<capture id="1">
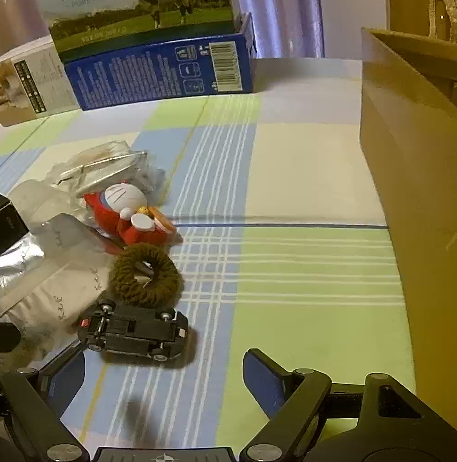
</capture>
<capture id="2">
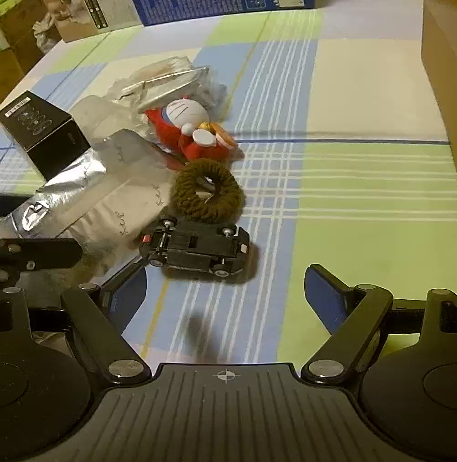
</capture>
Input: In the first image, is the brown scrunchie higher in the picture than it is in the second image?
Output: No.
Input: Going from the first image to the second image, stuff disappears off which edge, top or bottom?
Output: Top.
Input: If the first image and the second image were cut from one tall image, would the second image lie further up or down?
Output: Down.
